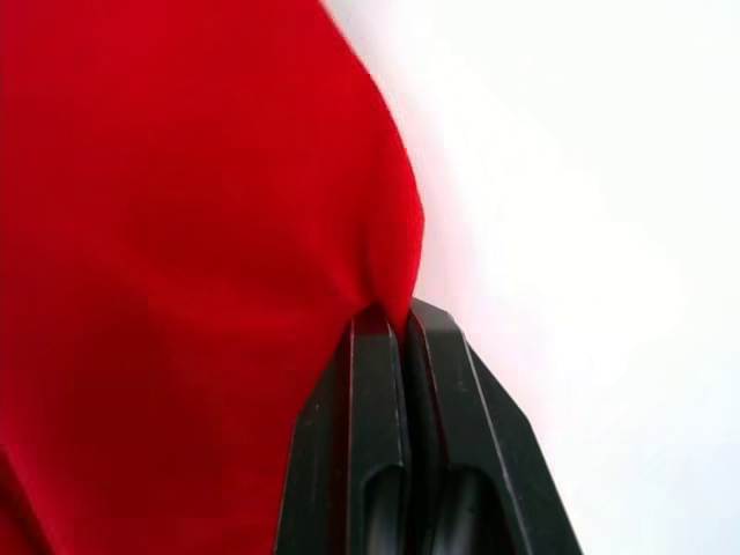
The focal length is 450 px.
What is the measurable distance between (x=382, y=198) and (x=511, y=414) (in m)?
0.05

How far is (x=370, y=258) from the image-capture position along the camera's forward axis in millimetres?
93

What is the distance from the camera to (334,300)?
0.318 feet

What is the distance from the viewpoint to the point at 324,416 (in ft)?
0.21

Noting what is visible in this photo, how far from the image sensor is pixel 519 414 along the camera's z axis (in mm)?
63

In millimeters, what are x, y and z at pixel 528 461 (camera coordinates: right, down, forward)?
(20, 24, 58)

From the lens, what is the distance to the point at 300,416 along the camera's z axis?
64 millimetres

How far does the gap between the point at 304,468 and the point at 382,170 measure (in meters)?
0.06

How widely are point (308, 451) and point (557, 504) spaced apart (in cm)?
3.2

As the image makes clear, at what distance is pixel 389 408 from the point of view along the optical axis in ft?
0.20

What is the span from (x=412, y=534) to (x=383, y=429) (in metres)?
0.02

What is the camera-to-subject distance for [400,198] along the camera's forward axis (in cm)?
9.4

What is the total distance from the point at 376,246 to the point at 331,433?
41 millimetres

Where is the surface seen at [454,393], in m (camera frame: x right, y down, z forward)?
(0.012, 0.016, 0.062)

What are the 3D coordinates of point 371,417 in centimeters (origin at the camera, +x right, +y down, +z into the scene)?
(0.0, 1.9, 6.0)

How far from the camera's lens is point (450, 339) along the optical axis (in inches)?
2.77

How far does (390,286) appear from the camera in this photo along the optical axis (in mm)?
86
